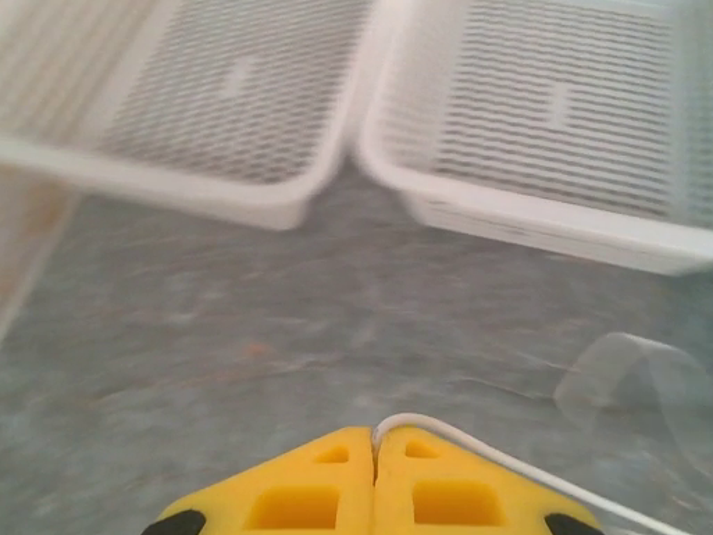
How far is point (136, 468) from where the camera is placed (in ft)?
1.105

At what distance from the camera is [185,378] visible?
360 millimetres

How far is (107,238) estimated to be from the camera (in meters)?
0.409

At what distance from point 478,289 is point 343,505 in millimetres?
323

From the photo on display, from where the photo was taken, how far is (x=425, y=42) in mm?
400

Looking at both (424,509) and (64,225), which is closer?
(424,509)

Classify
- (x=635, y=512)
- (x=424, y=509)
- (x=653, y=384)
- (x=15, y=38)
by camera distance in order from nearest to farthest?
1. (x=424, y=509)
2. (x=635, y=512)
3. (x=653, y=384)
4. (x=15, y=38)

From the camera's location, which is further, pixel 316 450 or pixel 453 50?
pixel 453 50

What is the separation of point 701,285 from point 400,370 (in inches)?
8.58

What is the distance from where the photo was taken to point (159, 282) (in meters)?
0.391

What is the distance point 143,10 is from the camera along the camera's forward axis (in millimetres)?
483

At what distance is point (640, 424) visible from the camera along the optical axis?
336 millimetres

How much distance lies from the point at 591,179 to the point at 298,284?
0.233m

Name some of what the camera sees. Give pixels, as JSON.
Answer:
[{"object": "white cable", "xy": [484, 448]}]

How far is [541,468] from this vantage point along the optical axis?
1.074 feet

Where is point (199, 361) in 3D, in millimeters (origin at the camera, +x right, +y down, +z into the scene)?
(-104, 62, 364)

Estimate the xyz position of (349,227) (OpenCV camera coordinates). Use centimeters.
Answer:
(-0.5, -3.0, 40.4)

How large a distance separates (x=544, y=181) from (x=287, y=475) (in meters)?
0.378
